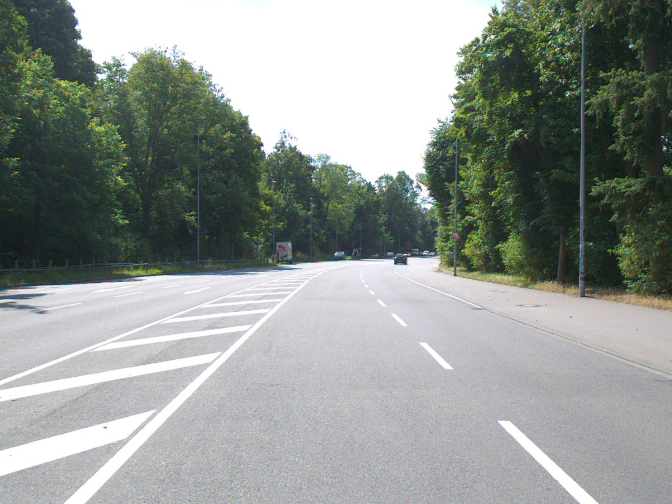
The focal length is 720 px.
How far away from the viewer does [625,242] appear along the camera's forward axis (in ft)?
81.2

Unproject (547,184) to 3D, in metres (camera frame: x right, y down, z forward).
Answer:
(9.85, -3.01, 33.33)

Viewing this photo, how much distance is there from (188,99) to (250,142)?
53.0ft

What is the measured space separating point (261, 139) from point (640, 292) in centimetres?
5541

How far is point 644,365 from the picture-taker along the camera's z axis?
1056 cm

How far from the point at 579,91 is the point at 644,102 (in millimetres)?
6268

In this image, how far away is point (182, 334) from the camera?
507 inches

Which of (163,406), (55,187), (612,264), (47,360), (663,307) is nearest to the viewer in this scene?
(163,406)

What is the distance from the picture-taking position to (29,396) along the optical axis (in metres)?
7.39

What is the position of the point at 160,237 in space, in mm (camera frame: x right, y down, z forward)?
(-15873, -1250, 65155)

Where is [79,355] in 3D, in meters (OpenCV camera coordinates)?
(-3.66, 1.40, 10.26)

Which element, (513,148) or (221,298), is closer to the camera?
(221,298)

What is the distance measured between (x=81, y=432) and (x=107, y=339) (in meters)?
6.22

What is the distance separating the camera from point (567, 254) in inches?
1437

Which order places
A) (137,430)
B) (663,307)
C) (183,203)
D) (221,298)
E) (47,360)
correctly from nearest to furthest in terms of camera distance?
(137,430), (47,360), (663,307), (221,298), (183,203)

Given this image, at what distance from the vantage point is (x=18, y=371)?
889 cm

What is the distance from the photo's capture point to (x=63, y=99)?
1703 inches

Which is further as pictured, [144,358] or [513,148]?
[513,148]

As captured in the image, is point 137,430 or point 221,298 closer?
point 137,430

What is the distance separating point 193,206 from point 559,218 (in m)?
39.6

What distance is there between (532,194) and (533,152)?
2175mm

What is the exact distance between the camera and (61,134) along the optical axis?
41.2 m

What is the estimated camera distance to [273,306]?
20225 mm
